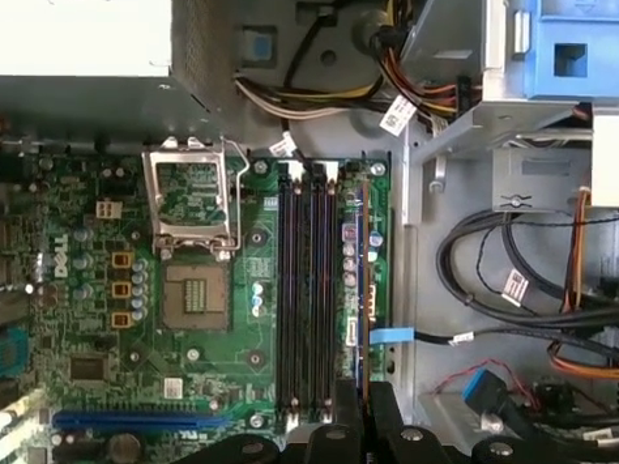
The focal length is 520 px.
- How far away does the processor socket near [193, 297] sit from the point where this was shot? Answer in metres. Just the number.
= 0.320
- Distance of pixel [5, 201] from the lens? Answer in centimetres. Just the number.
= 30.7
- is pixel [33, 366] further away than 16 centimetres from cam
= yes
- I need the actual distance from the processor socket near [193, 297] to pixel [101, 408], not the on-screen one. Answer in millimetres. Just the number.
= 91
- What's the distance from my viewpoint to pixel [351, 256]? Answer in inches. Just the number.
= 12.4
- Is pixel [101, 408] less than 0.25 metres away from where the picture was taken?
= no
